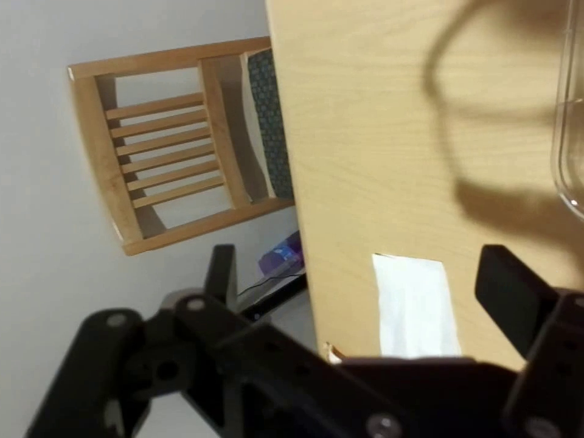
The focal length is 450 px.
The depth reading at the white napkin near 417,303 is 52.4 cm.
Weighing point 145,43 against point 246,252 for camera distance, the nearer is point 145,43.
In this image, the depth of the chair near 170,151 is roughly 116.3 cm.
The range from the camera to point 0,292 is 99.2 cm.
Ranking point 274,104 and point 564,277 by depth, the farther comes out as point 274,104.
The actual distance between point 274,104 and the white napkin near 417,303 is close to 69.3 cm.
